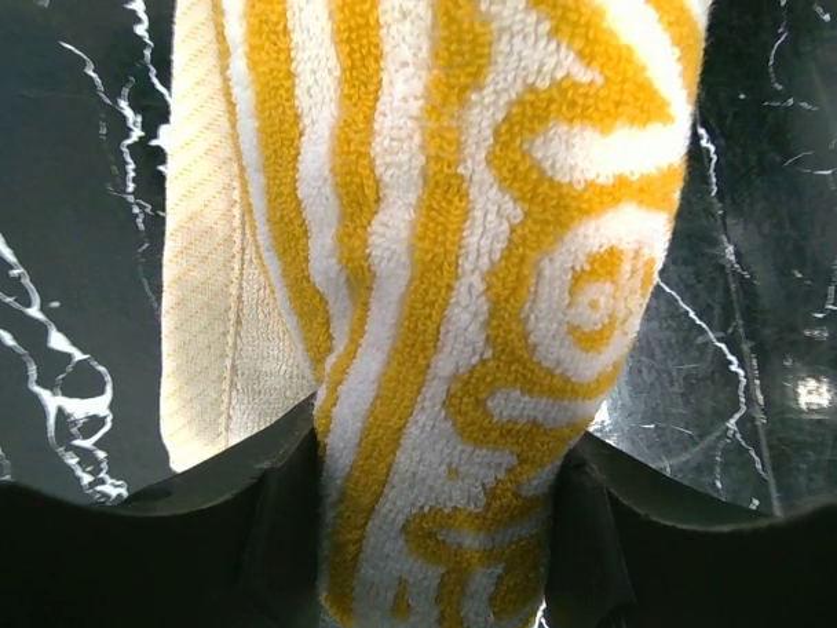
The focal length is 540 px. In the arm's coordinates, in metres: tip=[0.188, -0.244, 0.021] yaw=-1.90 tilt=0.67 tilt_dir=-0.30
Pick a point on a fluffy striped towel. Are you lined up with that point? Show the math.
Fluffy striped towel: at (423, 192)
Spot straight below the gripper: (435, 405)
Error right in the picture ≈ 0.000 m
Error up in the picture ≈ 0.053 m
Picture right, in the arm's axes = (cos(yaw), sin(yaw)) = (cos(-1.90), sin(-1.90)) = (-0.323, -0.946)
Picture up, in the arm's axes = (-sin(yaw), cos(yaw)) = (0.946, -0.323)
Move = error right · picture right + error up · picture up = 0.000 · (-0.323, -0.946) + 0.053 · (0.946, -0.323) = (0.050, -0.017) m
New position = tip + move = (0.188, -0.244) + (0.050, -0.017) = (0.238, -0.261) m
Distance to move = √(0.050² + (-0.017)²) = 0.053 m
Lined up (within 0.02 m)? 0.053 ≥ 0.02, so no
